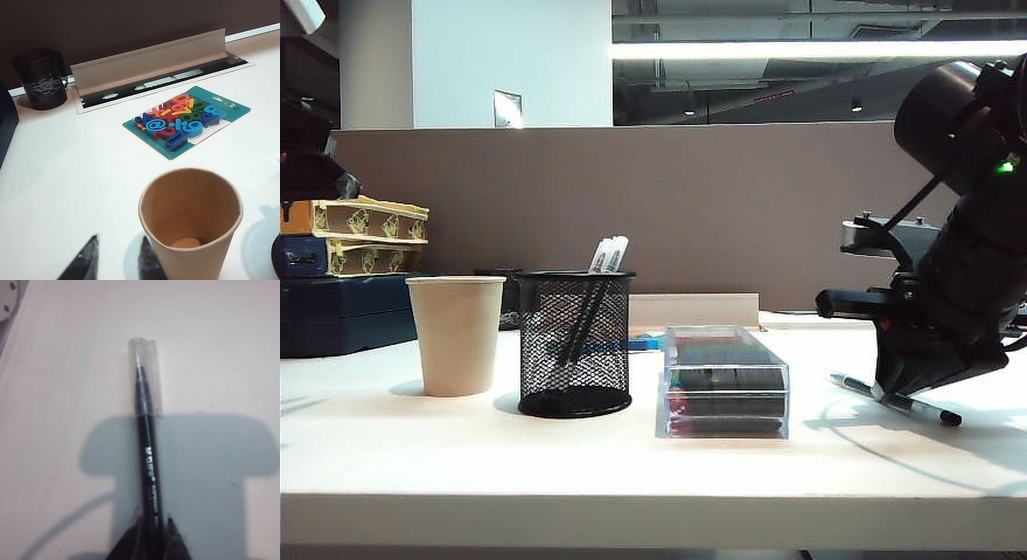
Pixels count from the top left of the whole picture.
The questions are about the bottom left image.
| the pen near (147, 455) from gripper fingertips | 1.0 inches |
